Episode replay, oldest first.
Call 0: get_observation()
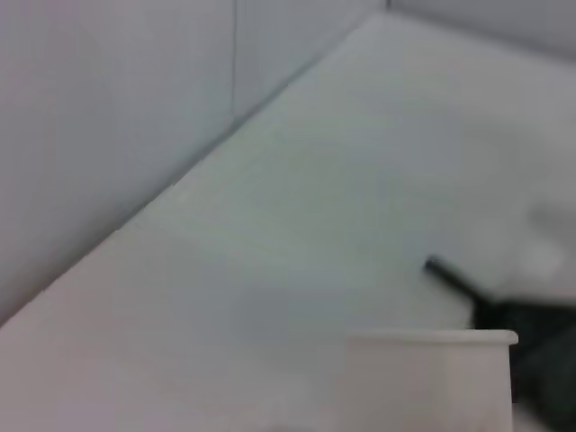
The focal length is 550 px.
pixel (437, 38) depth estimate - 682 millimetres
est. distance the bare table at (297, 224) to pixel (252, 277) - 66 millimetres
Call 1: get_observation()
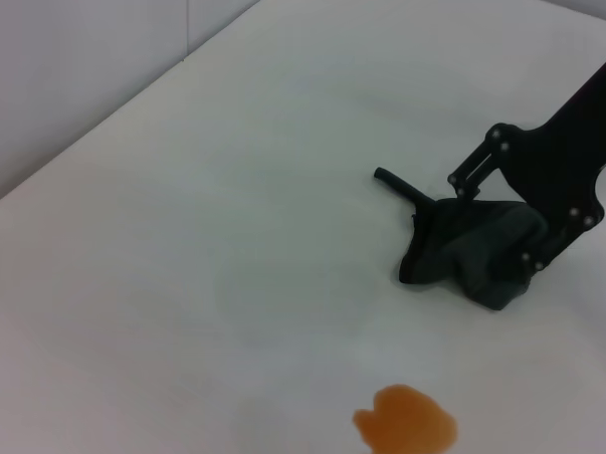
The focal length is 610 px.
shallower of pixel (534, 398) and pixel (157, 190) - pixel (534, 398)
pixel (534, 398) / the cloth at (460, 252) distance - 99 millimetres
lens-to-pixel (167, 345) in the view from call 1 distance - 363 millimetres
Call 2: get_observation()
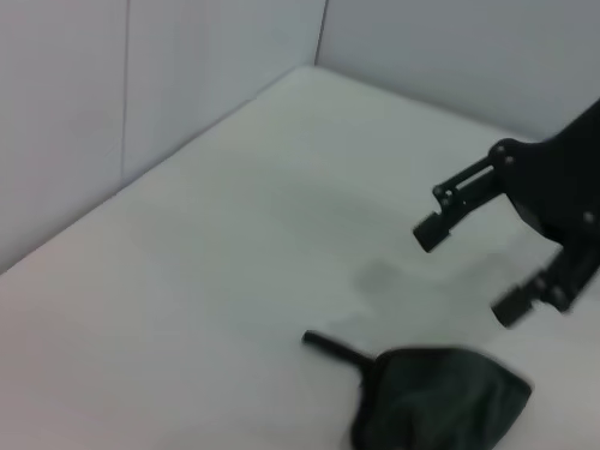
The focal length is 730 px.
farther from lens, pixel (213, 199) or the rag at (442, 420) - pixel (213, 199)
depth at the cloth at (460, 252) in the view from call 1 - 404 millimetres
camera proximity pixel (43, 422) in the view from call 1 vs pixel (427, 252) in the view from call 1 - pixel (43, 422) in the view from call 1
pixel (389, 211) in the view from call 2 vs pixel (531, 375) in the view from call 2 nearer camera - pixel (531, 375) in the view from call 2
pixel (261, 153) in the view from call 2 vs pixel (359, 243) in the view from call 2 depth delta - 94 millimetres
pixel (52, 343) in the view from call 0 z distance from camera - 337 millimetres
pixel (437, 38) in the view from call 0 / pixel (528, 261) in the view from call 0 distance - 365 millimetres
